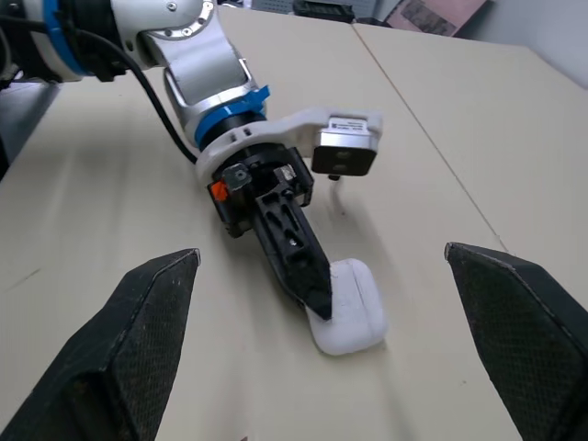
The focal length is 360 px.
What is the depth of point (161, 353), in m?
0.075
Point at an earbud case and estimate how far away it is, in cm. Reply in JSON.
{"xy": [348, 317], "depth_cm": 21.0}
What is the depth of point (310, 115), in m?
0.224
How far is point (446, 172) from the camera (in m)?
0.374
